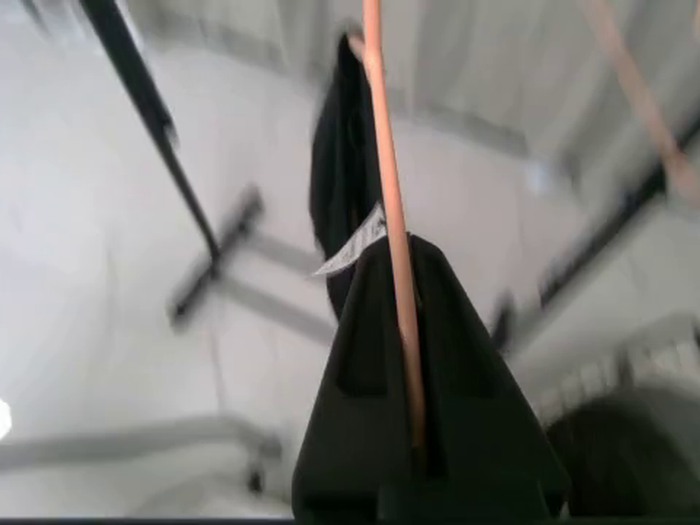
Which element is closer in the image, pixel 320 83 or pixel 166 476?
pixel 166 476

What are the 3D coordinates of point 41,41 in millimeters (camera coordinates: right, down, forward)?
(-1018, -730, 1561)

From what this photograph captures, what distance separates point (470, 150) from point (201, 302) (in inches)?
34.25

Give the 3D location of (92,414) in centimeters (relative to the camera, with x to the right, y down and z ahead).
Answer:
(-57.4, 34.1, 105.8)

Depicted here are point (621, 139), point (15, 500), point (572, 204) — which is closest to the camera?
point (15, 500)

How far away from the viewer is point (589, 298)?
1.209m

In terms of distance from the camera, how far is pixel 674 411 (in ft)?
2.775

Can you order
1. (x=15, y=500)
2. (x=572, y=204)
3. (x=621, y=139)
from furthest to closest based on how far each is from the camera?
1. (x=572, y=204)
2. (x=621, y=139)
3. (x=15, y=500)

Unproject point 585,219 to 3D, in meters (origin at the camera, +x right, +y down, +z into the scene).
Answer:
(0.656, -0.120, 1.299)

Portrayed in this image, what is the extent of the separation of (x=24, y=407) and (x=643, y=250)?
5.199 ft

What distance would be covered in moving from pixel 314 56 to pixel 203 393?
1025 mm

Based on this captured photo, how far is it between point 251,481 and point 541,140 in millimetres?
1144

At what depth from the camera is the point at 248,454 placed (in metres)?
1.031

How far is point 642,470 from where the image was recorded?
37.20 inches

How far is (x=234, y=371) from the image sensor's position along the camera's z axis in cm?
110.9

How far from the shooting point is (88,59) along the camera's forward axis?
5.030 ft

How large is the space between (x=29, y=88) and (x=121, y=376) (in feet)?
3.325

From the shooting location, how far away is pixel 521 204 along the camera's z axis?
4.333 feet

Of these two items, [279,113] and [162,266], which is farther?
[279,113]

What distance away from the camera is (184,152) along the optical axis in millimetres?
1381

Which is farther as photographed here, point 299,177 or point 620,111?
point 299,177

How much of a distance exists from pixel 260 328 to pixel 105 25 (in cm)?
71.4

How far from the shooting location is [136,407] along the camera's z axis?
1.067 m
